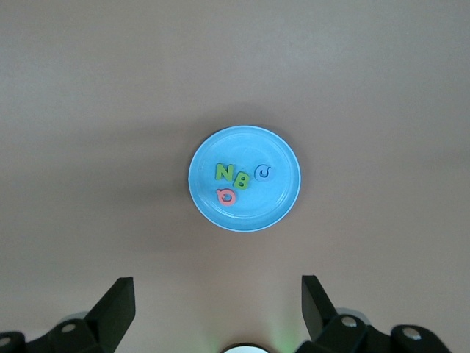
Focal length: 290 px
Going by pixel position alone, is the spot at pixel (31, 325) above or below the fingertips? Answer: The spot at pixel (31, 325) appears below the fingertips in the picture.
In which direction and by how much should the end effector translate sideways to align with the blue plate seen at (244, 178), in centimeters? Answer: 2.8 cm right, approximately.
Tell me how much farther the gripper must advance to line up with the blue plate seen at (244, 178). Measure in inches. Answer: Around 14.2 in forward.
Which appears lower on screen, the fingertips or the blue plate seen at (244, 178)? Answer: In the photo, the fingertips appear lower than the blue plate seen at (244, 178).
